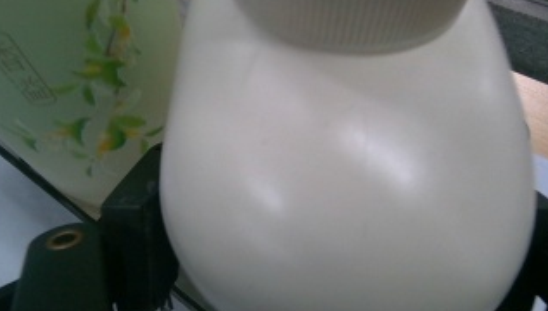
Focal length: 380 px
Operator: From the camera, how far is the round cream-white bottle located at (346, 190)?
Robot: About 5.1 cm
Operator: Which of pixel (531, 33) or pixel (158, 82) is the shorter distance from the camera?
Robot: Pixel (158, 82)
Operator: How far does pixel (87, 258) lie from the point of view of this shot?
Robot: About 6.2 cm
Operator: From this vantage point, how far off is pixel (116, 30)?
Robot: About 9.9 cm
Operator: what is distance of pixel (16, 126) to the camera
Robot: About 11.3 cm
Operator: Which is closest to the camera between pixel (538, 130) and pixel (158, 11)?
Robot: Pixel (158, 11)
